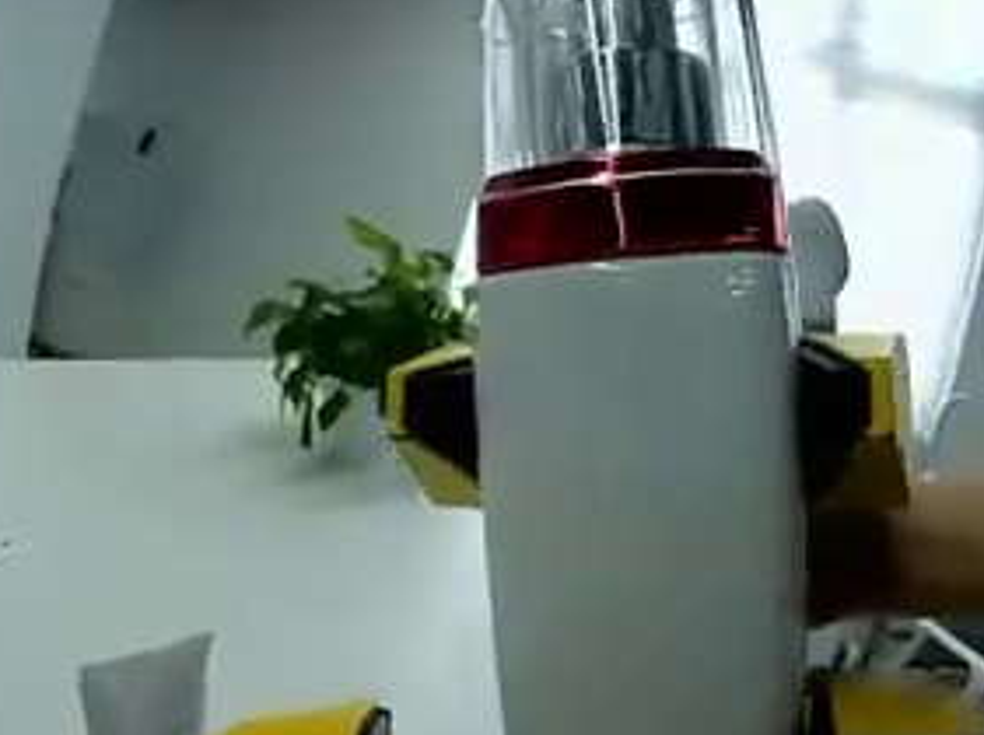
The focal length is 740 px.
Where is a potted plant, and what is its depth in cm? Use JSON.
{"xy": [341, 337], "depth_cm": 102.2}
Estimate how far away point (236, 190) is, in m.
2.90
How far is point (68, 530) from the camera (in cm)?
58.4
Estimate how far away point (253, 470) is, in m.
0.93
